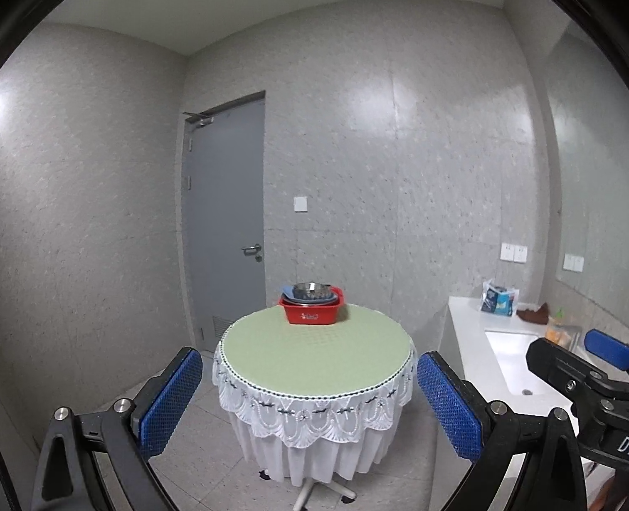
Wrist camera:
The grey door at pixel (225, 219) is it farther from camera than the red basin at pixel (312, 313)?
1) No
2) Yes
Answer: 2)
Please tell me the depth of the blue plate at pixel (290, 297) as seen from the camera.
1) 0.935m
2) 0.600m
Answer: 1)
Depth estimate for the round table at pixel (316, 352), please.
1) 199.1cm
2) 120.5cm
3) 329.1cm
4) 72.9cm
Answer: 4)
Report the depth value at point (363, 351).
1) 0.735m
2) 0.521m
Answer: 1)
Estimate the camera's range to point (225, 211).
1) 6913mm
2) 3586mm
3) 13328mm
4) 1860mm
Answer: 4)
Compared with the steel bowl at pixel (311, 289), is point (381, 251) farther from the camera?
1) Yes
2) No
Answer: 1)
